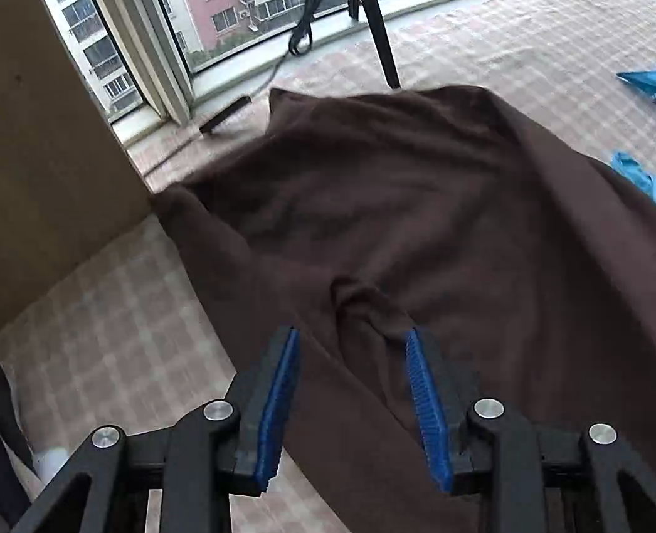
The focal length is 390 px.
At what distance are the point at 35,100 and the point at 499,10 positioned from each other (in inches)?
25.65

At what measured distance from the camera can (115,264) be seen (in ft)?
1.178

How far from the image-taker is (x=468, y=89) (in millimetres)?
359

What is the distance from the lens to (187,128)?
0.429 m

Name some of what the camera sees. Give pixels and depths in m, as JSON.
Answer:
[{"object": "large brown garment", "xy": [423, 216], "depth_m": 0.312}, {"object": "plaid-covered platform", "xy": [121, 342], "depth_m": 0.321}]

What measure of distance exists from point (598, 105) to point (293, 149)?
39.5 centimetres

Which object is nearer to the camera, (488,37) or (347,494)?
(347,494)

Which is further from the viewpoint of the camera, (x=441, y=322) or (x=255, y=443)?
(x=441, y=322)

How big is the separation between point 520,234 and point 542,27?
0.429 m

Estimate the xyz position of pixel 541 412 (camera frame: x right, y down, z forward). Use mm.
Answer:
(147, 107, 228)

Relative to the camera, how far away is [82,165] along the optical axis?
296mm

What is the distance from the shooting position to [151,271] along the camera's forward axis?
34.9cm

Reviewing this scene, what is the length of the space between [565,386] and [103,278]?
1.401ft

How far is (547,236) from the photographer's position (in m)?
0.289

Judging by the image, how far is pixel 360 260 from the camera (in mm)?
297

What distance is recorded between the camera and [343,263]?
0.298 metres

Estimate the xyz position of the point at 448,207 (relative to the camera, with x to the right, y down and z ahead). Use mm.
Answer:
(102, -50, 314)

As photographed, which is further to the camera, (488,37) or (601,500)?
(488,37)
